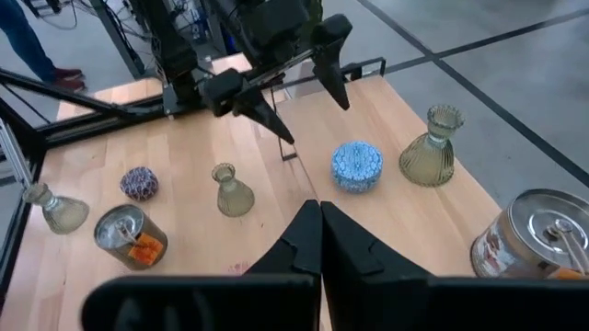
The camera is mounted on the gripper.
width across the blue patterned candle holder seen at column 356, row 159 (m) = 0.06
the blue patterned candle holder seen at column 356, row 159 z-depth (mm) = 364
